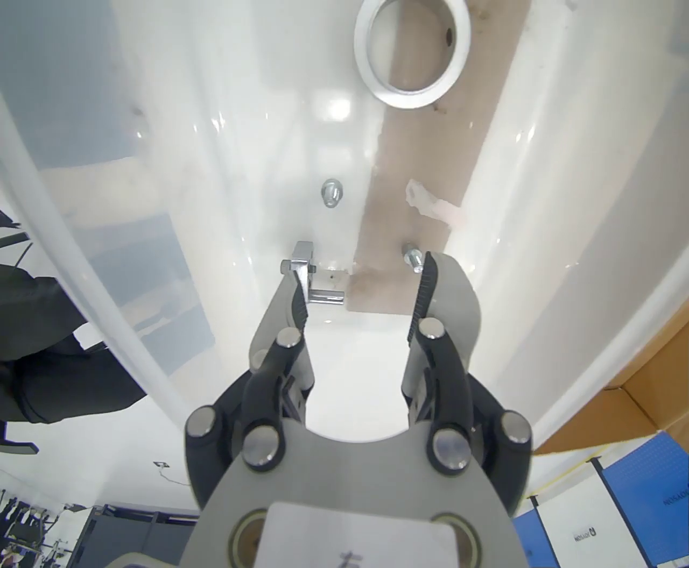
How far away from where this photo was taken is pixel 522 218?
0.174 m

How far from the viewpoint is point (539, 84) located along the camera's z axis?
0.423 ft

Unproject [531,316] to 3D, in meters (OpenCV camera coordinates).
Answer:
(0.158, 0.043, 0.234)

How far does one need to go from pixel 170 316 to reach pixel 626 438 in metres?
0.490

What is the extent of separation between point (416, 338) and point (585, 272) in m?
0.189

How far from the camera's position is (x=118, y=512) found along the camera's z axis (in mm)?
2978

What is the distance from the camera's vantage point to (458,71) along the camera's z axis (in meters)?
0.112

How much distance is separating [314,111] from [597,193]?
0.188 metres

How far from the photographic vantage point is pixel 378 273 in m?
0.191

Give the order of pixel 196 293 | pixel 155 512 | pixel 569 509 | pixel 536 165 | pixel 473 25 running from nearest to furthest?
pixel 473 25
pixel 536 165
pixel 196 293
pixel 569 509
pixel 155 512

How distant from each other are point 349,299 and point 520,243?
5.13 inches

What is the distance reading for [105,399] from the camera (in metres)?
0.645

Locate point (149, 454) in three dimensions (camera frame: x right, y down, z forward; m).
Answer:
(-1.769, 1.573, 1.958)

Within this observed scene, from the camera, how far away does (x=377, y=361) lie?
25.6cm

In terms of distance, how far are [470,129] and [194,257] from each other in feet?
0.618

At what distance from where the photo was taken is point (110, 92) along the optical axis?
11.2cm

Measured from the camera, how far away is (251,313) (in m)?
0.205

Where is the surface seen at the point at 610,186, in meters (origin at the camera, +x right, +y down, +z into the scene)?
(0.167, -0.054, 0.166)

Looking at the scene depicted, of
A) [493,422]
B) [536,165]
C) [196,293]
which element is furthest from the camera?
[196,293]

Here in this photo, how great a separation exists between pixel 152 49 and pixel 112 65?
0.022m

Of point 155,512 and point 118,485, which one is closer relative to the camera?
point 118,485

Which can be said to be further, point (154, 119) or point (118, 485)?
point (118, 485)

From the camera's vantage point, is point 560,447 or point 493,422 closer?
point 493,422
